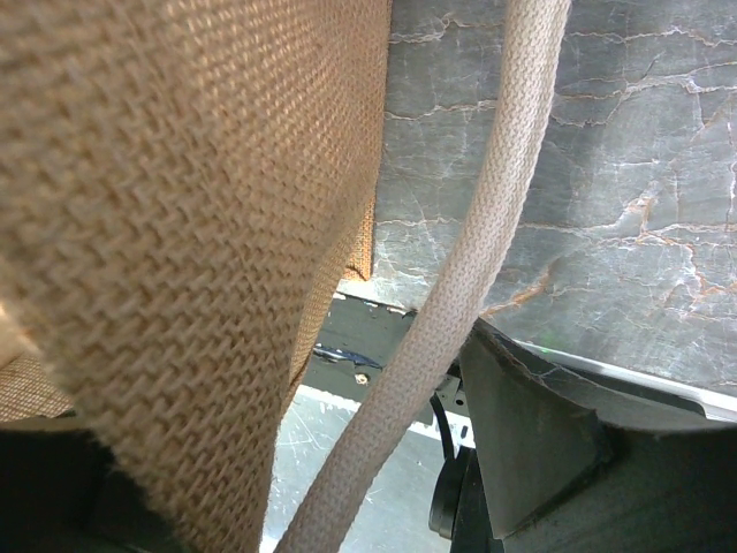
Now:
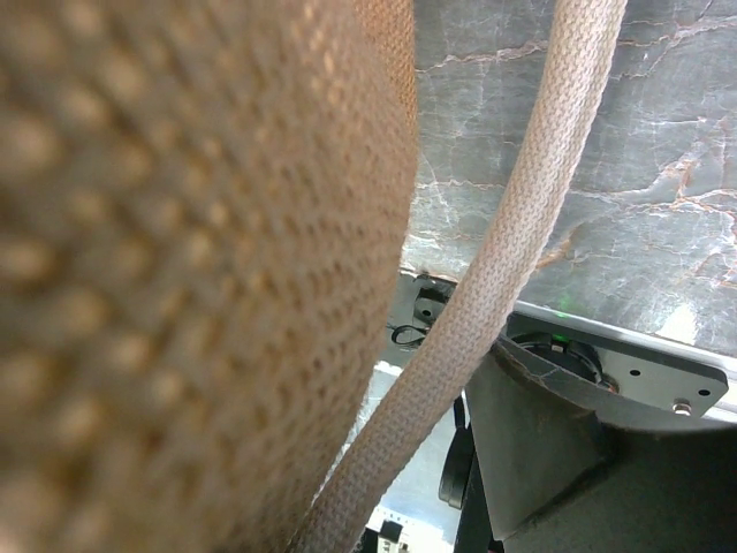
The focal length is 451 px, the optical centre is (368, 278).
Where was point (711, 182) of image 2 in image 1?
[669, 217]
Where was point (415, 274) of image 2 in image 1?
[403, 312]
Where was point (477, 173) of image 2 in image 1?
[462, 211]
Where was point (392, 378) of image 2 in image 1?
hidden
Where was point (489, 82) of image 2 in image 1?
[472, 128]
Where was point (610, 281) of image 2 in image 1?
[588, 314]
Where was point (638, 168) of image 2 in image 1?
[605, 205]
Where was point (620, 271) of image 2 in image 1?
[596, 304]
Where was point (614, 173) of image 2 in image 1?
[584, 209]
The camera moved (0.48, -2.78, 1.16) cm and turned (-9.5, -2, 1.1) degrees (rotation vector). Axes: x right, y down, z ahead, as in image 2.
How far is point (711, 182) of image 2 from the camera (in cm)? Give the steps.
Same point in image 1: (669, 217)
Lens distortion: small
Without the rotation = (669, 217) rotated by (9.5, 2, -1.1) degrees = (703, 129)
Parallax in y = 129 − 182 = -53 px
Pixels from centre = 129 − 278 = -149 px
Depth = (focal length × move down − pixels from centre × move ahead) ÷ parallax = (451 × (-2.78) − (-149) × 1.16) ÷ (-53) = (-1253.78 − (-172.84)) ÷ (-53) = -1080.94 ÷ (-53) = 20.4 cm
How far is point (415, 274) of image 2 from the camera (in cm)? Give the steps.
Same point in image 1: (403, 312)
Lens distortion: small
Without the rotation = (403, 312) rotated by (9.5, 2, -1.1) degrees = (419, 236)
Parallax in y = 236 − 274 = -38 px
Pixels from centre = 236 − 278 = -42 px
Depth = (focal length × move down − pixels from centre × move ahead) ÷ parallax = (451 × (-2.78) − (-42) × 1.16) ÷ (-38) = (-1253.78 − (-48.72)) ÷ (-38) = -1205.06 ÷ (-38) = 31.7 cm
